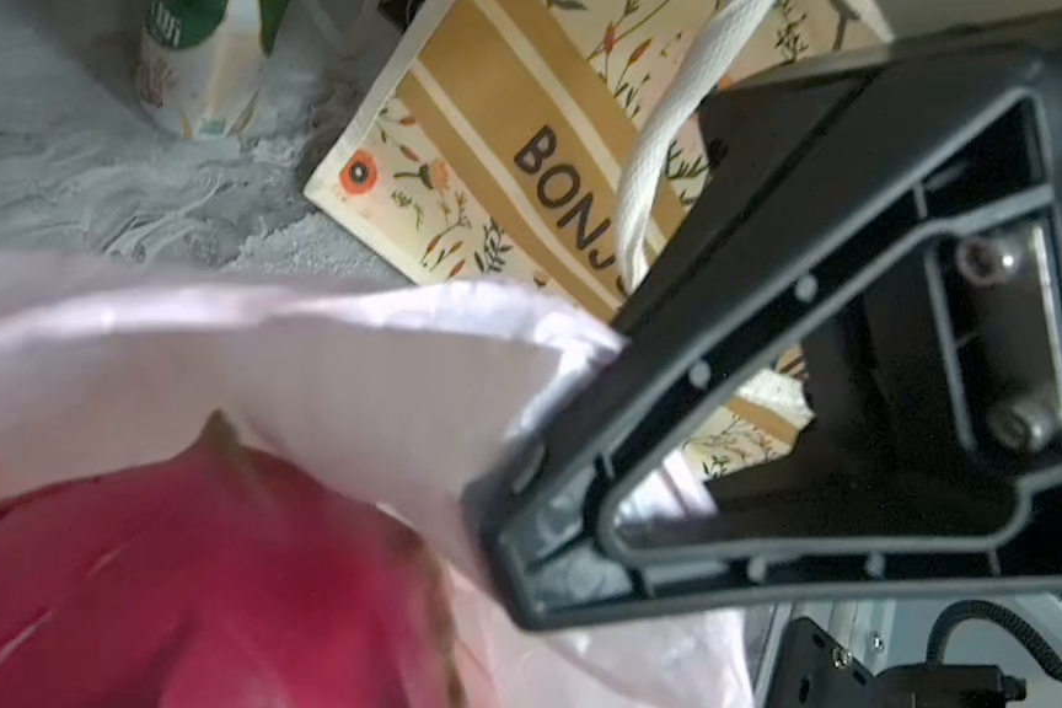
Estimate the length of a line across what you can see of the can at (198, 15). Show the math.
Real span ≈ 6.1 cm
Edge pixels: (149, 7), (277, 30)
Span in the image = sqrt((277 - 149)^2 + (30 - 7)^2) = 130 px
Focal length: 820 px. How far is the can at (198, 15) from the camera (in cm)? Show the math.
Distance from the camera = focal length * real span / span in the image = 820 * 6.1 / 130 = 38.5 cm
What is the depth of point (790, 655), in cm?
50.6
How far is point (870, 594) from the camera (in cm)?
10.6
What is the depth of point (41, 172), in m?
0.425
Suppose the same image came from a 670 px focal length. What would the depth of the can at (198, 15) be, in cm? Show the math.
Distance from the camera = focal length * real span / span in the image = 670 * 6.1 / 130 = 31.4 cm
